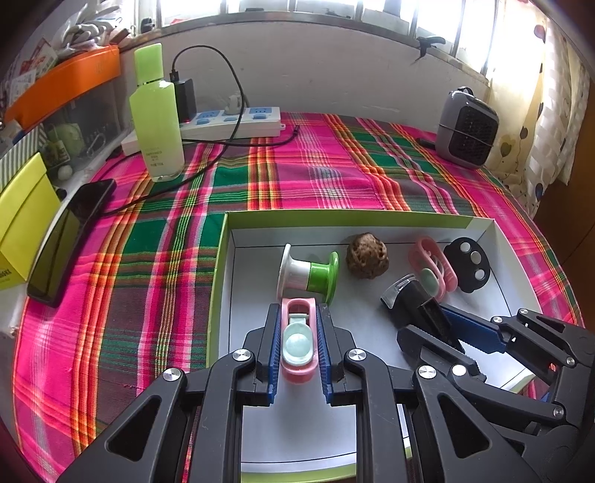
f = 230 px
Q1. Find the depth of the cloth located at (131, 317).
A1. approximately 12.4 centimetres

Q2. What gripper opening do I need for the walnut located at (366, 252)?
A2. approximately 2.7 centimetres

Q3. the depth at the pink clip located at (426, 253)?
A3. approximately 15.0 centimetres

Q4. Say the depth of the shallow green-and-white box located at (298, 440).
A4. approximately 9.0 centimetres

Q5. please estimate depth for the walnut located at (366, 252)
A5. approximately 13.8 centimetres

